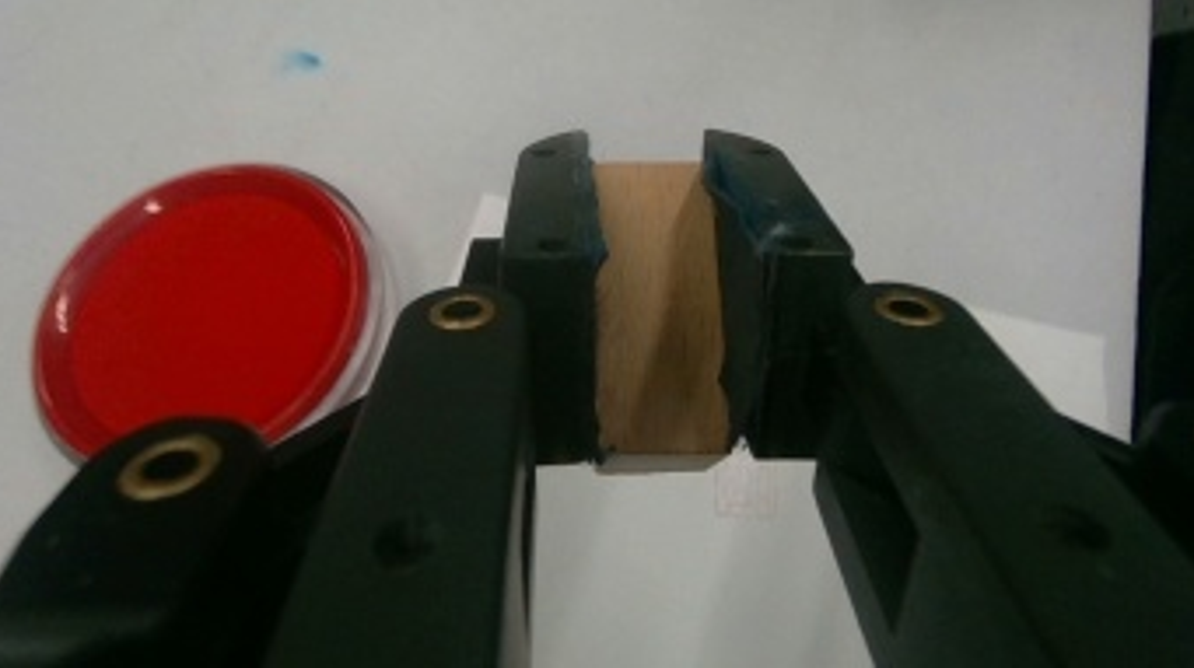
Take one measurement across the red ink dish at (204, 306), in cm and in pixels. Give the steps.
Real size ≈ 7.7 cm
Edge pixels: (37, 324), (379, 291)
Apparent size = sqrt((379 - 37)^2 + (324 - 291)^2) = 344 px
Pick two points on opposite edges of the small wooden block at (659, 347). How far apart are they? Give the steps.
Real size ≈ 3.9 cm
Edge pixels: (651, 163), (665, 464)
Apparent size = sqrt((665 - 651)^2 + (464 - 163)^2) = 301 px
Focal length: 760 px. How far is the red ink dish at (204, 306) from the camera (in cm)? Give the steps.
Distance from the camera = focal length * real size / apparent size = 760 * 7.7 / 344 = 17.0 cm
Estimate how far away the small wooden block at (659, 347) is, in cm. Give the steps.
Distance from the camera = focal length * real size / apparent size = 760 * 3.9 / 301 = 9.8 cm
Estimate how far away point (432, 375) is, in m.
0.068
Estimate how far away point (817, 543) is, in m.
0.153
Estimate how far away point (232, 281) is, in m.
0.175
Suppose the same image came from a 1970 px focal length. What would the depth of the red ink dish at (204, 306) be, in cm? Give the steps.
Distance from the camera = focal length * real size / apparent size = 1970 * 7.7 / 344 = 44.1 cm
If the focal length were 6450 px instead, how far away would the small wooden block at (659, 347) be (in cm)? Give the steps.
Distance from the camera = focal length * real size / apparent size = 6450 * 3.9 / 301 = 83.6 cm
